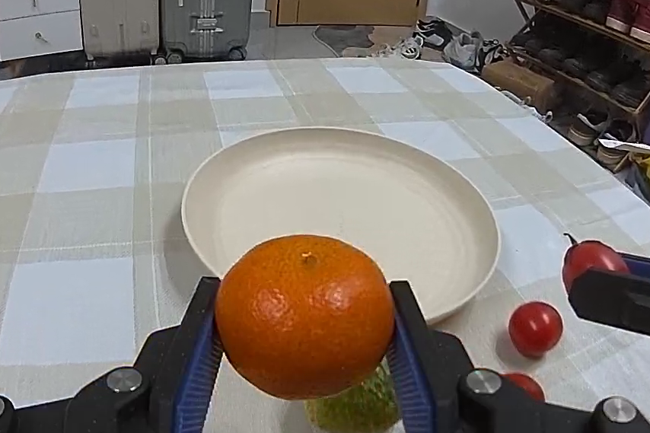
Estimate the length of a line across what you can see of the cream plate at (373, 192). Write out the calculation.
Actual size ≈ 19.9 cm
Edge pixels: (190, 181), (499, 249)
Size in pixels = √((499 - 190)² + (249 - 181)²) = 316 px
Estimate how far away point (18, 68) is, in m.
1.648
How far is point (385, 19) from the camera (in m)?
2.681
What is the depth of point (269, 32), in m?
2.360
